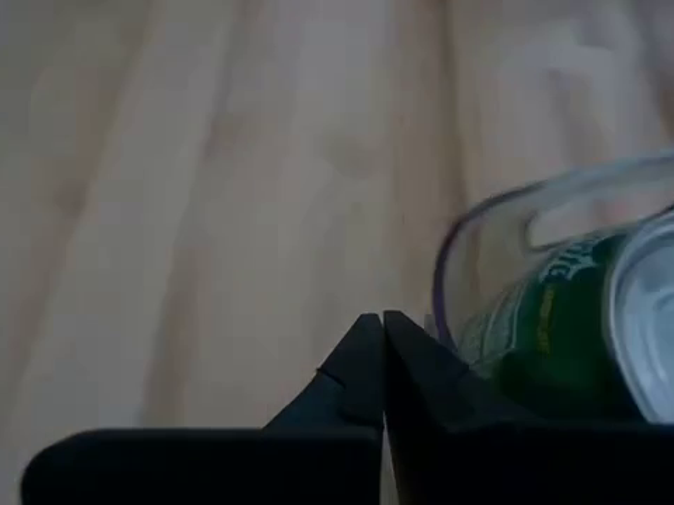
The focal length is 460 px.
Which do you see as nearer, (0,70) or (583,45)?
(0,70)

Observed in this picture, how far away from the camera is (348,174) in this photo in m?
0.232

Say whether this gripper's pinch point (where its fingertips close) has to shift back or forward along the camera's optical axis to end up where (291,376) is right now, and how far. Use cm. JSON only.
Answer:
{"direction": "forward", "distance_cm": 7.3}

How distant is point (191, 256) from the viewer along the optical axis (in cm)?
20.0

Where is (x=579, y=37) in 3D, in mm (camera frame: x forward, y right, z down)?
(313, 164, -146)

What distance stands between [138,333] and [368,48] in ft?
0.686

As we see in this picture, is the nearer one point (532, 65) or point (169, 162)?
point (169, 162)

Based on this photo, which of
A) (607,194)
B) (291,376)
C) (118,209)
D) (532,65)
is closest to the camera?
(291,376)

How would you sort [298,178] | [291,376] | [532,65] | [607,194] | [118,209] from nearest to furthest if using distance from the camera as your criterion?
[291,376] < [118,209] < [298,178] < [607,194] < [532,65]

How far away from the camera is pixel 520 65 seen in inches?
11.43

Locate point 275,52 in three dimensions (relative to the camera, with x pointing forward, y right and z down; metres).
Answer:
(0.265, -0.036, -0.116)

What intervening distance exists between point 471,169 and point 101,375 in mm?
200

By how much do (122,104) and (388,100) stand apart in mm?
143

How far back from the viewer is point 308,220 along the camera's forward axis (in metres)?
0.216

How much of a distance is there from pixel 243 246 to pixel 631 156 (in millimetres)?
228

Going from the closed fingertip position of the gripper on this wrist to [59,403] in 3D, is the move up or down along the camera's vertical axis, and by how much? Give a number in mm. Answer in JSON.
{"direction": "down", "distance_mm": 37}

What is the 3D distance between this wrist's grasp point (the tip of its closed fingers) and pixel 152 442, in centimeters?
7.8

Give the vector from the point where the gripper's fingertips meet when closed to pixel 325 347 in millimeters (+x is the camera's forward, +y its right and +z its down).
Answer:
(81, -13, 20)

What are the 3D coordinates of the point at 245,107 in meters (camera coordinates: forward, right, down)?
(0.243, -0.049, -0.078)

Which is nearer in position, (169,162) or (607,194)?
(169,162)

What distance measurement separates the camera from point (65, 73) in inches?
9.30

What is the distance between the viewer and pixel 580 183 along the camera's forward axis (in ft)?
0.827

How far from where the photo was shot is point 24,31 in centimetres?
24.6

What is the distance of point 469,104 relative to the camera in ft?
0.878

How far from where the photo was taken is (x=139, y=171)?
8.49 inches

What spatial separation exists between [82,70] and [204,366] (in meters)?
0.176

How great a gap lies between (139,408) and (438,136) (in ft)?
0.647
